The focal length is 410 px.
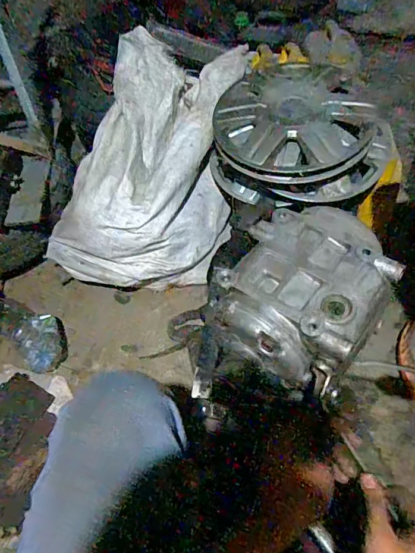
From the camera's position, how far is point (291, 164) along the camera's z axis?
0.852 metres

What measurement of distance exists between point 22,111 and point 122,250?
0.429 m

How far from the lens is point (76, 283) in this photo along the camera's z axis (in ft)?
3.793

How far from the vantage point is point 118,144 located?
3.140 feet

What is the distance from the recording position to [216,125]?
0.934m

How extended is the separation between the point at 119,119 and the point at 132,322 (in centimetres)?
52.8

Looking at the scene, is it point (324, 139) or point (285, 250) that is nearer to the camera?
point (285, 250)

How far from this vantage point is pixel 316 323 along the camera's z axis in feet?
1.386

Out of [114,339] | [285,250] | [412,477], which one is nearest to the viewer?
[285,250]

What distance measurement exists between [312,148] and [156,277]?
18.63 inches

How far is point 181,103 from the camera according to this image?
1021 mm

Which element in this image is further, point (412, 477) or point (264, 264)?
point (412, 477)

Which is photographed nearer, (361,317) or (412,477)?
(361,317)

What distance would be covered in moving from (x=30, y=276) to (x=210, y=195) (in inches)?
21.10

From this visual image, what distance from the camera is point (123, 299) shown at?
1.152 metres

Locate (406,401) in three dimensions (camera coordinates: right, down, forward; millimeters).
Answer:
(432, 271, 896)

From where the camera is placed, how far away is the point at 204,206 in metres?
1.038

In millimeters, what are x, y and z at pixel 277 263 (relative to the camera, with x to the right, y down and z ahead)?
(80, -15, 474)

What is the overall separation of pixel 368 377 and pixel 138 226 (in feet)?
2.054

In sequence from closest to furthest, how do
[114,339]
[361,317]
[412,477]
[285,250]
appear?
[361,317] → [285,250] → [412,477] → [114,339]

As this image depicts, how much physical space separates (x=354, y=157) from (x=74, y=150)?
2.388 feet

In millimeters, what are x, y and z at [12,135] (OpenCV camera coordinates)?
(-473, -342, 1002)

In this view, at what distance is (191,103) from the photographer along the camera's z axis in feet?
3.253
